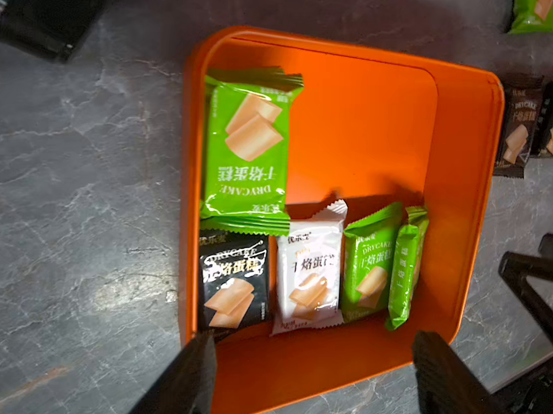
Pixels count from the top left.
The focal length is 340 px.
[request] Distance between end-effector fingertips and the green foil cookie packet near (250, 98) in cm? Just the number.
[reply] 11.3
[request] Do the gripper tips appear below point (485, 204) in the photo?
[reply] yes
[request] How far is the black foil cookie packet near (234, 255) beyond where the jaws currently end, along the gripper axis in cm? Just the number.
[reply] 9.1
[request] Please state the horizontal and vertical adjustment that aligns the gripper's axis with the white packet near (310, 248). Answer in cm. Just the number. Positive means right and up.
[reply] (-0.3, -6.1)
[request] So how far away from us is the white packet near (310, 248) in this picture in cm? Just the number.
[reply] 22.2
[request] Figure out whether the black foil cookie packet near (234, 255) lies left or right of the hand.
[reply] left
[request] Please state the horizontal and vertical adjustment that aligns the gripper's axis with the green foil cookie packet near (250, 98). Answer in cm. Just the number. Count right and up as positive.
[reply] (-3.2, 3.9)
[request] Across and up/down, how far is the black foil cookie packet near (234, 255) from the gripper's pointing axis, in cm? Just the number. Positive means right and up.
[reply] (-4.8, -4.8)
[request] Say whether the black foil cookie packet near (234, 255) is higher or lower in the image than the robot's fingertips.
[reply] higher
